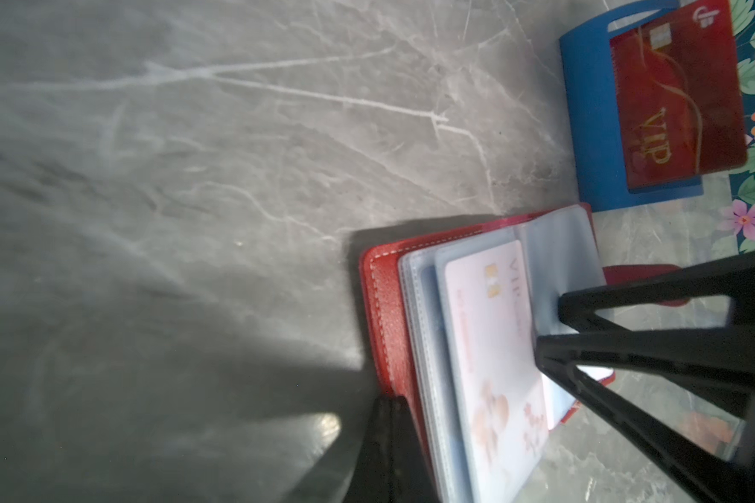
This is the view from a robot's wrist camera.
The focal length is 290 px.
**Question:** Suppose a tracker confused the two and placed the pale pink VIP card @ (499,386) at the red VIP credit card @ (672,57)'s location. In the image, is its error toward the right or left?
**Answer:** right

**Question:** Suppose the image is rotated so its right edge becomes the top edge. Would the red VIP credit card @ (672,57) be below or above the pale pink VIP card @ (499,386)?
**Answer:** above

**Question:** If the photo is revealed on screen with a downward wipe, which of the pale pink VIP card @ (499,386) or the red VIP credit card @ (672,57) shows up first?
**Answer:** the red VIP credit card

